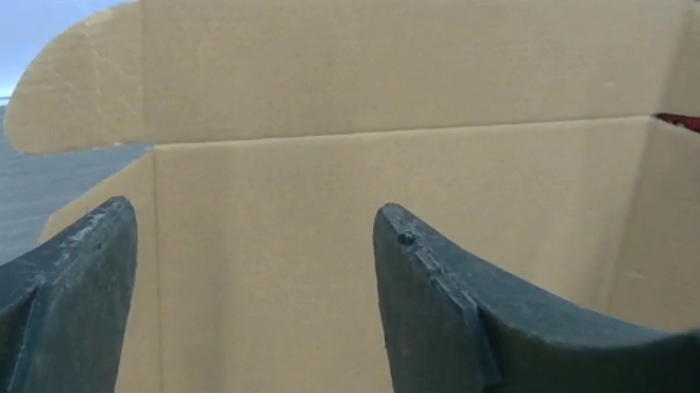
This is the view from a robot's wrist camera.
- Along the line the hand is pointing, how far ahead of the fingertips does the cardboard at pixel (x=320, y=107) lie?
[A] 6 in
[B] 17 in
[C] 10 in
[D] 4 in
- [D]
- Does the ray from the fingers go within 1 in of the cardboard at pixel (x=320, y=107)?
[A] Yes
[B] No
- [B]
